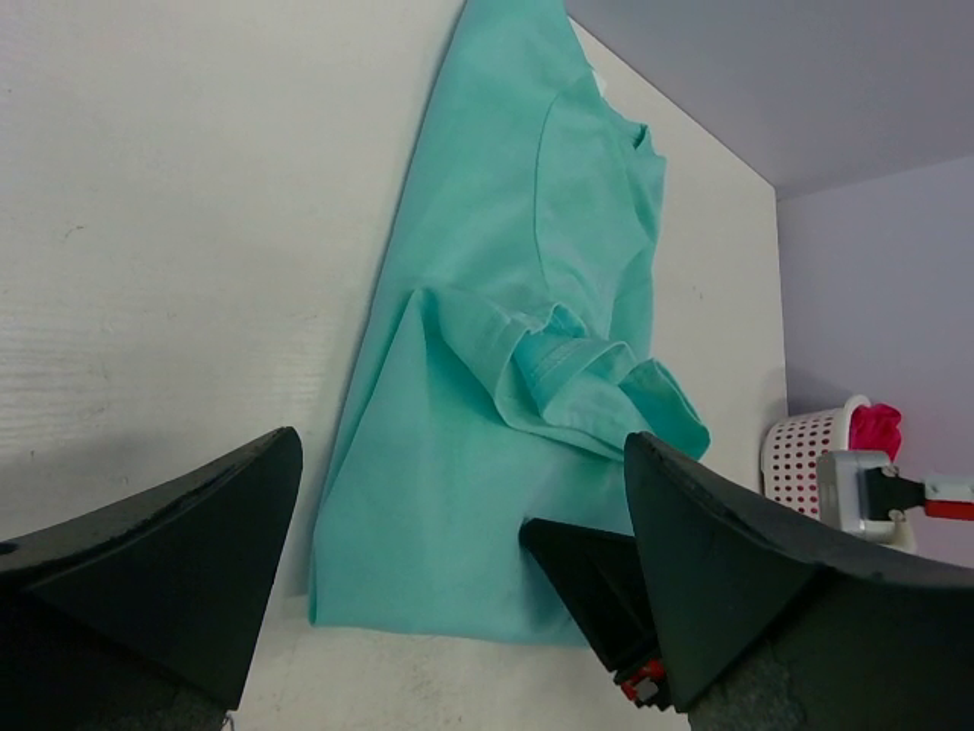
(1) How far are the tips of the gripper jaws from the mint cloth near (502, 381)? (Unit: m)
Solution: It measures 0.125 m.
